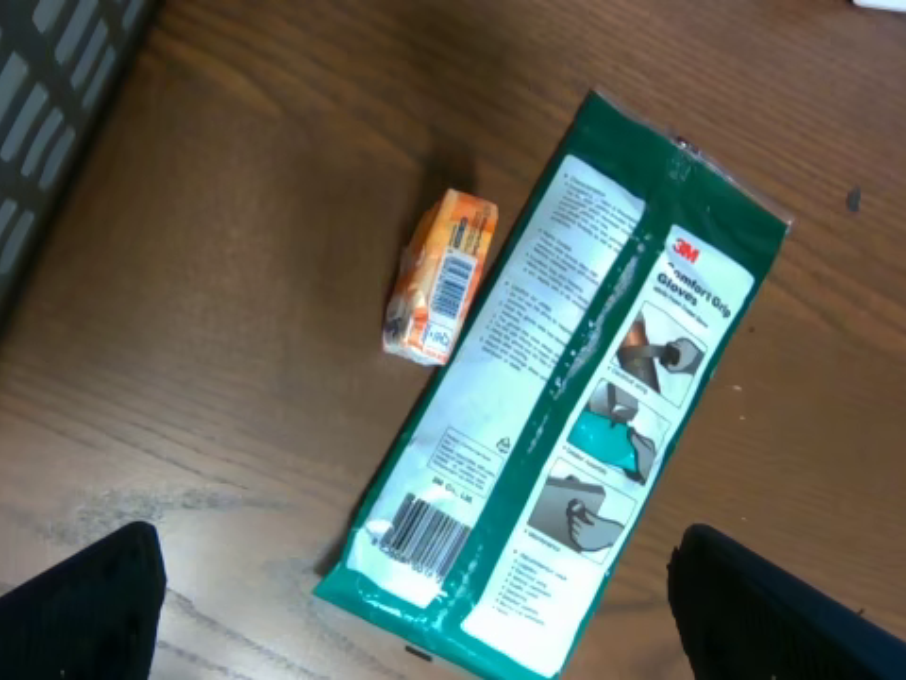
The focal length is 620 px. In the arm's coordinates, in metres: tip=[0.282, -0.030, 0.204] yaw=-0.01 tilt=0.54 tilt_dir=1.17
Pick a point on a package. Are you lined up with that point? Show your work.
Package: pixel (531, 450)
Spot straight below the gripper: (309, 425)
Error right in the picture ~ 0.111 m
Error up in the picture ~ -0.012 m
Picture right, in the arm's axes = (cos(yaw), sin(yaw)) = (cos(-0.01), sin(-0.01)) = (1.000, -0.010)
Picture up, in the arm's axes = (-sin(yaw), cos(yaw)) = (0.010, 1.000)
Move = error right * picture right + error up * picture up = 0.111 * (1.000, -0.010) + (-0.012) * (0.010, 1.000) = (0.111, -0.013) m
Goal = tip + move = (0.282, -0.030) + (0.111, -0.013) = (0.393, -0.043) m
Length of the move = sqrt(0.111**2 + (-0.013)**2) = 0.112 m
Lined up (within 0.02 m)? 0.112 >= 0.02, so no
